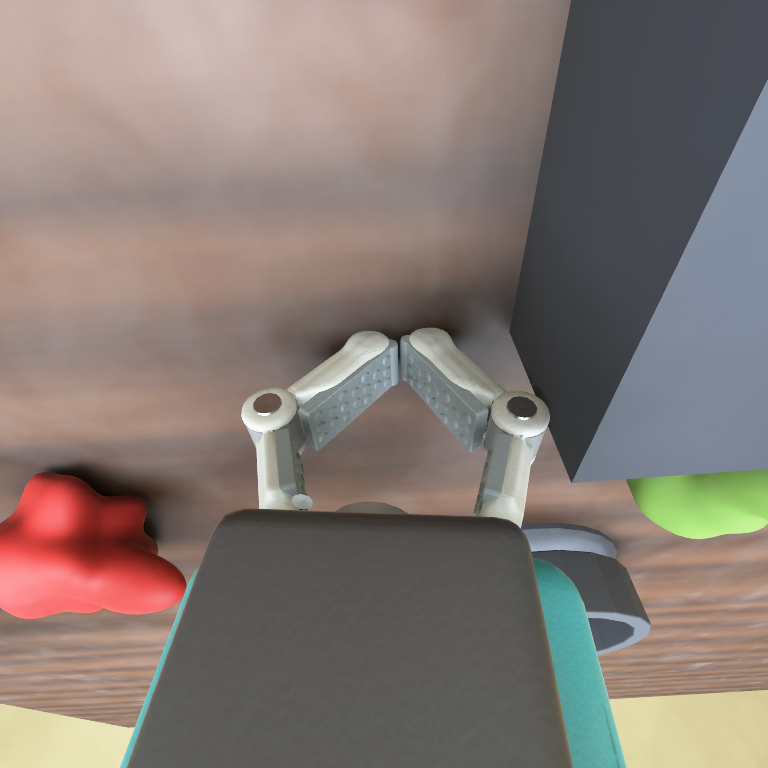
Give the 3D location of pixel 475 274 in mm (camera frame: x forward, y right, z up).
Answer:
(105, 24, 28)

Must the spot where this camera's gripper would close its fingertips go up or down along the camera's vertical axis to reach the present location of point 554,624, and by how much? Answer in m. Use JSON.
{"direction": "down", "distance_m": 0.039}

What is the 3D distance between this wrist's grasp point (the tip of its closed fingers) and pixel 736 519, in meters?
0.117

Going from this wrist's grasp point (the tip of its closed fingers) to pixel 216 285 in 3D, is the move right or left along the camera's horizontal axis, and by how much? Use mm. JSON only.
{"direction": "left", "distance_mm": 47}

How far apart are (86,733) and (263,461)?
301.0cm

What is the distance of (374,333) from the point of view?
0.114m

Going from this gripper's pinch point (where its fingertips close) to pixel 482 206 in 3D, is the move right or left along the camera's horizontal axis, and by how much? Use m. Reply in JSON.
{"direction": "right", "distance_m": 0.018}

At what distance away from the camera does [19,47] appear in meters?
0.070

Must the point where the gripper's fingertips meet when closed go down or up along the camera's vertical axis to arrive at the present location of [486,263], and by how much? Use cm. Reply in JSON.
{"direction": "up", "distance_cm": 2.2}

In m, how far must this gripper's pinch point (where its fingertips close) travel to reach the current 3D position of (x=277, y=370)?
0.038

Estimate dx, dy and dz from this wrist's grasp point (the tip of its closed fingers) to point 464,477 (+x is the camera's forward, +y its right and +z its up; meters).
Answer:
(0.055, 0.030, -0.049)

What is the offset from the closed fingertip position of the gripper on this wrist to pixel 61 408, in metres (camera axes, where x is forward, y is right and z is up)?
(0.015, -0.111, -0.017)

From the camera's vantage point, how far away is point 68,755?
199.6cm

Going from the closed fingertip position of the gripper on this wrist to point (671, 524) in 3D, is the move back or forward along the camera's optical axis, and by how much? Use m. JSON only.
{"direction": "forward", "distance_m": 0.023}

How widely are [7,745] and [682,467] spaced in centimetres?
329.3

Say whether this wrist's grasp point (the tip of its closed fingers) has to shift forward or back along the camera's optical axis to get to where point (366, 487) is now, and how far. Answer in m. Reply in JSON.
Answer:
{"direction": "forward", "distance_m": 0.058}

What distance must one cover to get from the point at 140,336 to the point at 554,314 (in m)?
0.108

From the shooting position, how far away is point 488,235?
3.84 inches

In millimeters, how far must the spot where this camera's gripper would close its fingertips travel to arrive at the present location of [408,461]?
60

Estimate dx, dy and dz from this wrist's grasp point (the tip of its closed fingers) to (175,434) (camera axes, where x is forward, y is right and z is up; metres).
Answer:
(0.027, -0.079, -0.027)
